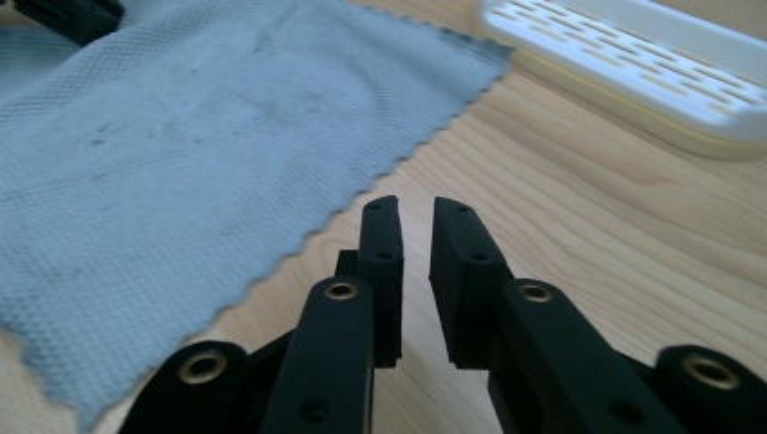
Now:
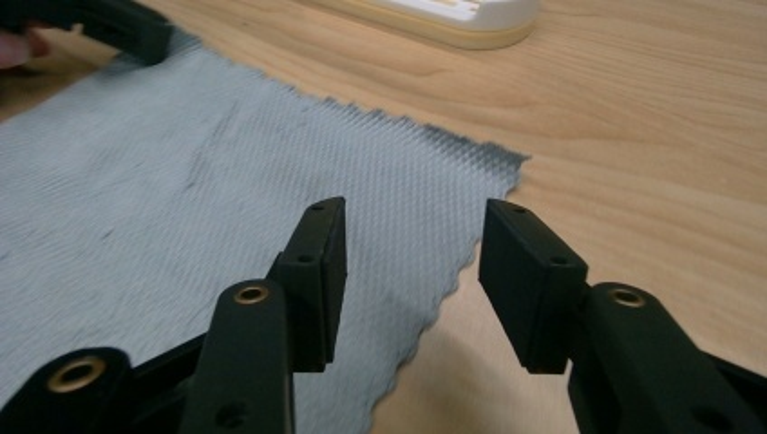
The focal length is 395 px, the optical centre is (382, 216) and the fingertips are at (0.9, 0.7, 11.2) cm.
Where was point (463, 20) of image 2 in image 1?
[708, 123]
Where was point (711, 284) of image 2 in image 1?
out of view
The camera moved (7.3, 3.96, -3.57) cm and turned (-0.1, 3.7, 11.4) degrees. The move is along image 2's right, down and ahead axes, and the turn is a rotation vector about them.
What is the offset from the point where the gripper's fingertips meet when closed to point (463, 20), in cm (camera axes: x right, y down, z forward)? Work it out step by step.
In image 1: (708, 123)
Lens distortion: small
Without the rotation = (708, 123) rotated by (0.1, -3.7, -11.4) degrees = (644, 69)
Shift in x = 644 - 463 = 181 px
Pixels from centre = 644 - 382 = 262 px
Depth = (focal length * move right - pixels from centre * move ahead) / shift = (395 * 7.3 - 262 * (-3.57)) / 181 = (2883.5 - (-935.34)) / 181 = 3818.84 / 181 = 21.1 cm
Right of the camera = (x - centre x) * depth / focal length = (463 - 382) * 21.1 / 395 = 4.3 cm
Down from the camera = (y - centre y) * depth / focal length = (20 - 216) * 21.1 / 395 = -10.5 cm
Offset = (right, down, depth) - fingertips = (4.3, -10.5, 21.1) - (0.9, 0.7, 11.2) = (3.4, -11.2, 9.9) cm
Is that point where the fingertips would close? no
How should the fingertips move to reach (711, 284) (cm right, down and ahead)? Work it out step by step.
In image 1: out of view, so can't triangulate
Depth ≈ 13.1 cm
Right of the camera = (x - centre x) * depth / focal length = (711 - 382) * 13.1 / 395 = 10.9 cm
Down from the camera = (y - centre y) * depth / focal length = (284 - 216) * 13.1 / 395 = 2.3 cm
Offset = (right, down, depth) - fingertips = (10.9, 2.3, 13.1) - (0.9, 0.7, 11.2) = (10.0, 1.6, 1.9) cm
Is that point where the fingertips would close? no
